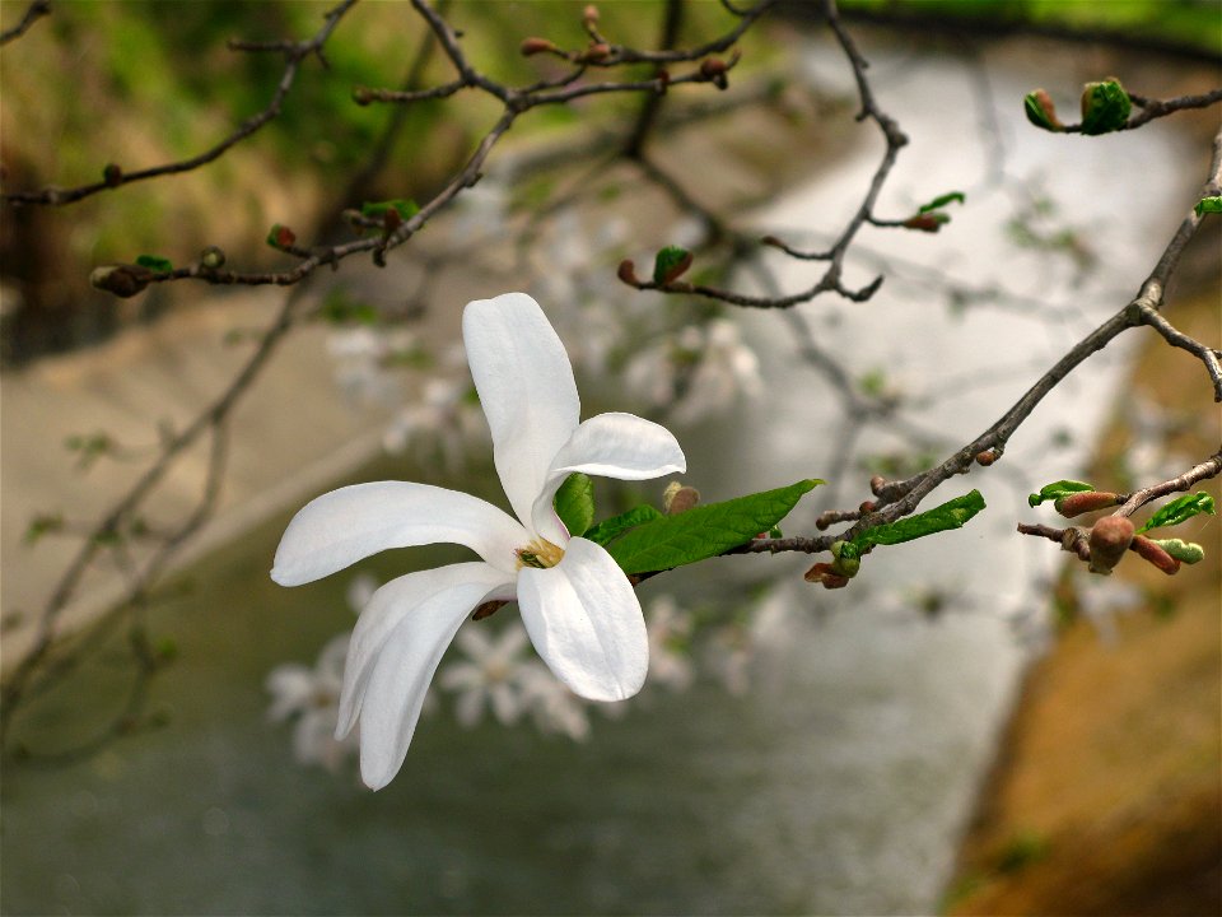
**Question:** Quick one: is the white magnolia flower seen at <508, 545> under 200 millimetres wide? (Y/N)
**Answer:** Y

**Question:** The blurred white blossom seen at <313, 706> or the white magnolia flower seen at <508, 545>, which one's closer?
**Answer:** the white magnolia flower

